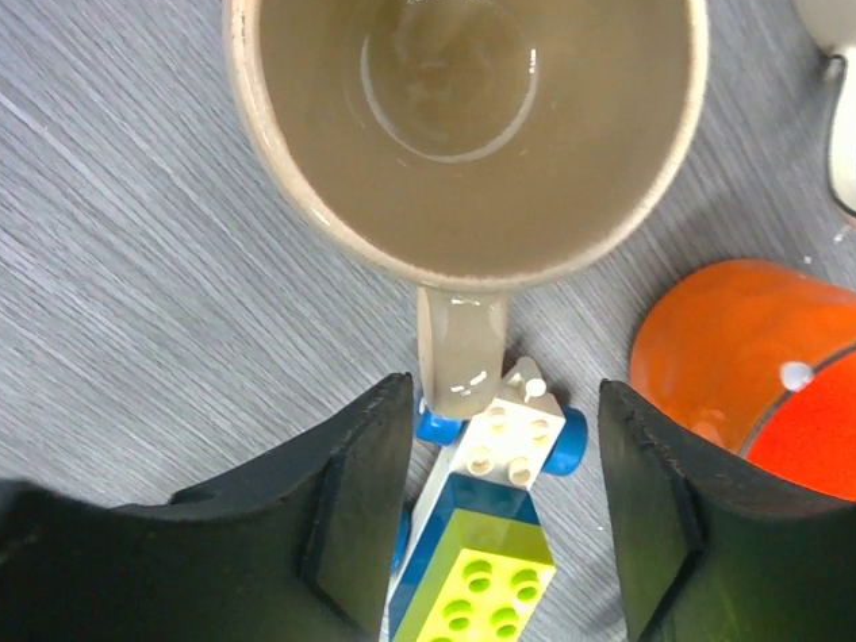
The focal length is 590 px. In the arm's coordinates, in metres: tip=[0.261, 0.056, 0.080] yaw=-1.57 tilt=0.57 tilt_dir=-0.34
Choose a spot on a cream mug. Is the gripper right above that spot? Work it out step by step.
Cream mug: at (472, 120)
Going straight down, the gripper lands at: (503, 391)
Offset right in the image ≈ 0.001 m
Offset up in the image ≈ 0.066 m
Image right, in the arm's axes = (cos(yaw), sin(yaw)) = (cos(-1.57), sin(-1.57)) = (0.001, -1.000)
Image up, in the arm's axes = (-sin(yaw), cos(yaw)) = (1.000, 0.001)
Move = offset right × image right + offset up × image up = 0.001 × (0.001, -1.000) + 0.066 × (1.000, 0.001) = (0.066, -0.001) m
New position = tip + move = (0.261, 0.056) + (0.066, -0.001) = (0.327, 0.055) m
Distance to move = √(0.066² + (-0.001)²) = 0.066 m
Lined up (within 0.02 m)? 0.066 ≥ 0.02, so no
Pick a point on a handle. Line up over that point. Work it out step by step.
Handle: at (460, 316)
Going straight down, the gripper lands at: (503, 391)
Offset right in the image ≈ -0.012 m
Offset up in the image ≈ 0.025 m
Image right, in the arm's axes = (cos(yaw), sin(yaw)) = (cos(-1.57), sin(-1.57)) = (0.001, -1.000)
Image up, in the arm's axes = (-sin(yaw), cos(yaw)) = (1.000, 0.001)
Move = offset right × image right + offset up × image up = -0.012 × (0.001, -1.000) + 0.025 × (1.000, 0.001) = (0.025, 0.012) m
New position = tip + move = (0.261, 0.056) + (0.025, 0.012) = (0.286, 0.068) m
Distance to move = √(0.025² + 0.012²) = 0.028 m
Lined up before moving (within 0.02 m)? 0.028 ≥ 0.02, so no
